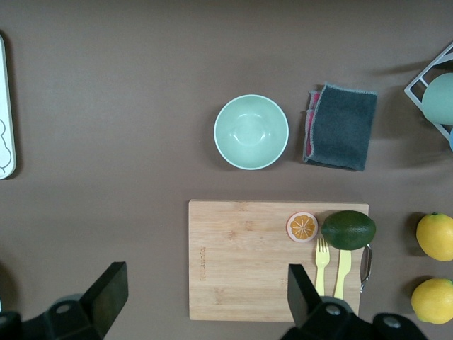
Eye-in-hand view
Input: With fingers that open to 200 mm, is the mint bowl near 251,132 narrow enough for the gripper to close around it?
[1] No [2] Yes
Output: 2
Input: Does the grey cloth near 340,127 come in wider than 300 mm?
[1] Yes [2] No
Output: 2
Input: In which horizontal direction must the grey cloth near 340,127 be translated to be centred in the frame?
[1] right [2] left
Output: 2
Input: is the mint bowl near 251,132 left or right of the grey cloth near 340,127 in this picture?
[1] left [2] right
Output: 1
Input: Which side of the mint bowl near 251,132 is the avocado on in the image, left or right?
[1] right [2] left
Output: 1
